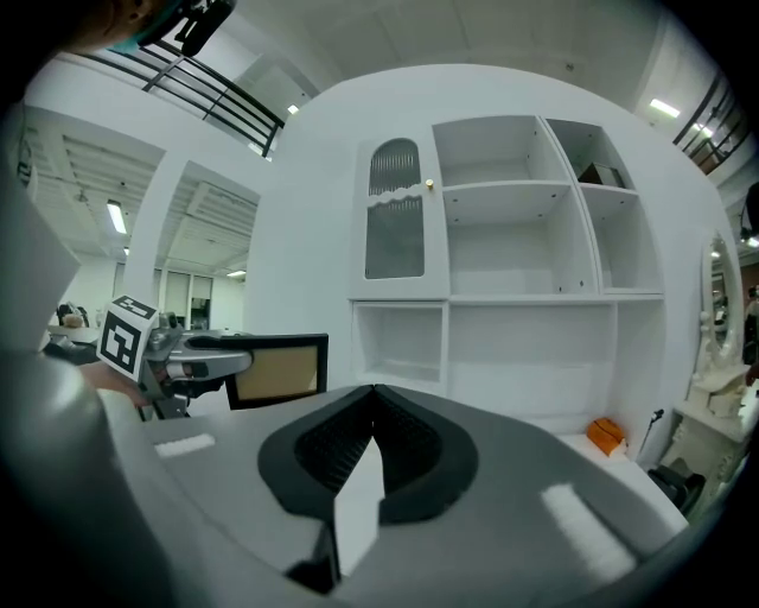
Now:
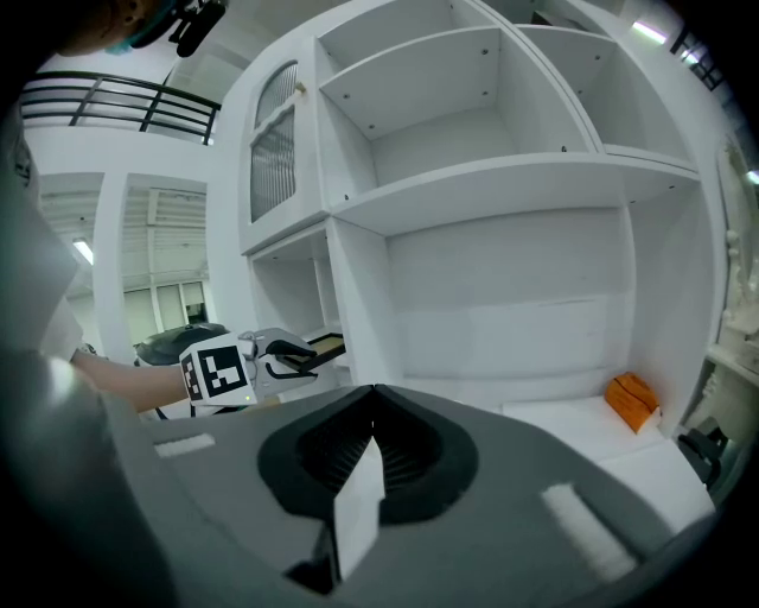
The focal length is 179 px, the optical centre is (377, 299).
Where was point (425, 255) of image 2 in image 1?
[476, 323]
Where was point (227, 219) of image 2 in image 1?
[283, 240]
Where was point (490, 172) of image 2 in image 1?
[540, 299]
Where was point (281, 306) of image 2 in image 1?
[365, 344]
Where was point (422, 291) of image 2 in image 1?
[470, 348]
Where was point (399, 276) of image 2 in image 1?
[455, 334]
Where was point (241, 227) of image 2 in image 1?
[354, 277]
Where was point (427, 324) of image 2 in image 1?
[470, 372]
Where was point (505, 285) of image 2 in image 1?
[526, 351]
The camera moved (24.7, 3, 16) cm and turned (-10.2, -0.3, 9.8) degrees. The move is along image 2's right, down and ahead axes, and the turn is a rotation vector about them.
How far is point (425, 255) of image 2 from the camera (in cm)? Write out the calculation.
Same point in image 1: (476, 323)
Lens distortion: too large to triangulate
Depth: about 45.4 cm
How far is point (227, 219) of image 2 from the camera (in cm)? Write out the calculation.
Same point in image 1: (283, 240)
Lens distortion: too large to triangulate
Depth: about 92.7 cm
